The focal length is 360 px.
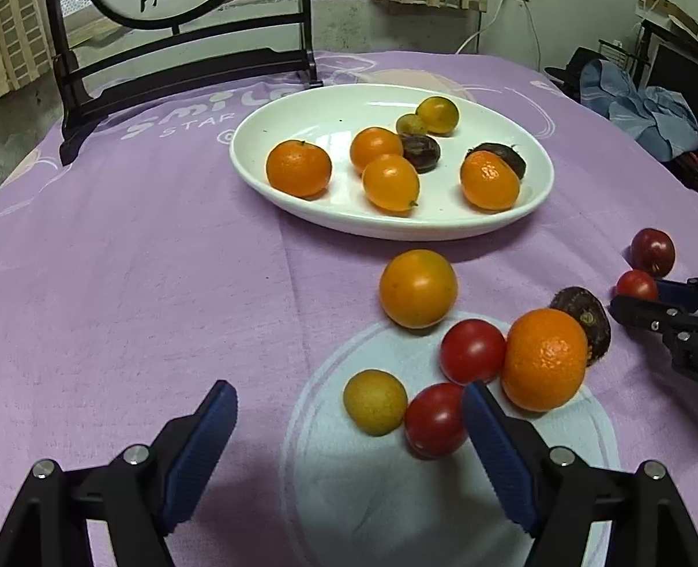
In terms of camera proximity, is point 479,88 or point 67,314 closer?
point 67,314

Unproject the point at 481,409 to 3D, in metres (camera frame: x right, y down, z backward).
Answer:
(0.040, 0.038, -0.097)

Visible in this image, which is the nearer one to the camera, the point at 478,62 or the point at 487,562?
the point at 487,562

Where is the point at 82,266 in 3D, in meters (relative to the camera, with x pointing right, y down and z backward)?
(-0.190, -0.013, -0.201)

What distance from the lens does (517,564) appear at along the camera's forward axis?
9.6 centimetres

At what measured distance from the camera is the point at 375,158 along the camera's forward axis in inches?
8.51

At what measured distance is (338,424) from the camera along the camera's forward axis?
142 mm

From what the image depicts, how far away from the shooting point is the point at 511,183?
0.211 metres

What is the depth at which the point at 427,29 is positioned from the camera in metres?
0.913

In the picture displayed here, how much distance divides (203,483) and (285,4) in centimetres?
112.3

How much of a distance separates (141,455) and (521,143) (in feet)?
1.104

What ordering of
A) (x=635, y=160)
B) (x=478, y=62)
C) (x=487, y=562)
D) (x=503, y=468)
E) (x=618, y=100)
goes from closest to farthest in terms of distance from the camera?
(x=503, y=468)
(x=487, y=562)
(x=635, y=160)
(x=478, y=62)
(x=618, y=100)

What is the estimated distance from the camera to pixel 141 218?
0.766 ft

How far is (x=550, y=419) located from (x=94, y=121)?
618 mm

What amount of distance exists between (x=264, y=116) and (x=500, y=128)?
22.3cm

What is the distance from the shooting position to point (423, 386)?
0.155 metres

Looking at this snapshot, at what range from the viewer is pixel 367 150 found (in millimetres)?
232

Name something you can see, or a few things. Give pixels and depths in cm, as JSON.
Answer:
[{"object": "red tomato", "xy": [433, 427], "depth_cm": 12.1}, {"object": "yellow-green fruit", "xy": [374, 401], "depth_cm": 13.0}, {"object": "white oval plate", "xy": [289, 202], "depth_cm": 18.9}, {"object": "yellow-orange fruit", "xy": [417, 286], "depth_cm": 15.6}]
